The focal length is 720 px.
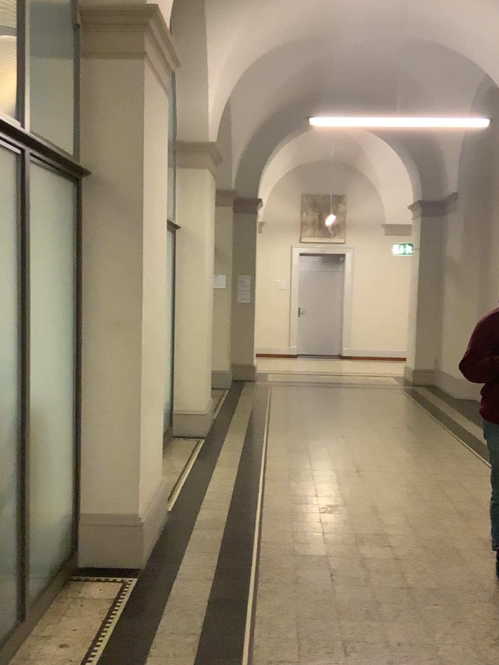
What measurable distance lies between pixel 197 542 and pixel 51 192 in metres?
2.22

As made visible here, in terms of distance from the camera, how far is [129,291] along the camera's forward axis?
3.99 metres

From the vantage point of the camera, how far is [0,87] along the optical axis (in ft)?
9.35

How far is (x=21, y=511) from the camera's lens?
3128 mm

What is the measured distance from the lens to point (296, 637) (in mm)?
3226

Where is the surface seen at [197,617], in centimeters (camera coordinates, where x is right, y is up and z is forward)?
(-24, -134, 340)

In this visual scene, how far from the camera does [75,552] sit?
4.08 m

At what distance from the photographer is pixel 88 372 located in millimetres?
4009

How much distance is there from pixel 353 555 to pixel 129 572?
129 cm

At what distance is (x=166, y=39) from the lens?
4409 mm

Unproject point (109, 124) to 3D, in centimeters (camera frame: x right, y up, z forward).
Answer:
(-76, 112, 391)

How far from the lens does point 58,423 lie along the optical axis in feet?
13.1

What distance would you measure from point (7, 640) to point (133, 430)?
127 centimetres

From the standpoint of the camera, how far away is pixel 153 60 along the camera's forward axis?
4117 millimetres

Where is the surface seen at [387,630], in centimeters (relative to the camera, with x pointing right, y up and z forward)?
(64, -137, 330)
